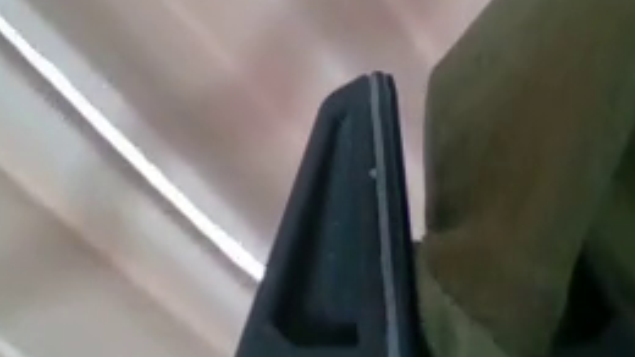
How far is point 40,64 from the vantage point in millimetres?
574

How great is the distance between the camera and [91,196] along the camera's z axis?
63.6 centimetres

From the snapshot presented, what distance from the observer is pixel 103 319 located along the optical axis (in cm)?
70.9

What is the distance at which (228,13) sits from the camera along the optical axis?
0.591 meters

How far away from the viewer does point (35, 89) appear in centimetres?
58.0

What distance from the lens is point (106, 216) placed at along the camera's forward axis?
2.132 ft

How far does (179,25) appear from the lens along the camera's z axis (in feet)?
1.925

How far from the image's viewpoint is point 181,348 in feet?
2.453
